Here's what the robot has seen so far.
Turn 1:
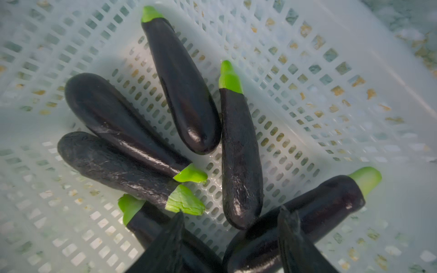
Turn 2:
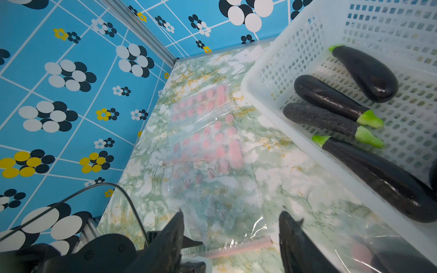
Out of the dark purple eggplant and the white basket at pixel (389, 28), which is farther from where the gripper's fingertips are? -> The white basket
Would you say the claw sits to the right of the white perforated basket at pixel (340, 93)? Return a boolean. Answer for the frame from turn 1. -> False
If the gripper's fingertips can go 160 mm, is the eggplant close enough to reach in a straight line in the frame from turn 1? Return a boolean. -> True
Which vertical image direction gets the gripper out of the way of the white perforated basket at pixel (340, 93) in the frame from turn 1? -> Down
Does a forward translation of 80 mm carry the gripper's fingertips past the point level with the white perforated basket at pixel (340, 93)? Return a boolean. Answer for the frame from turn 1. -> True
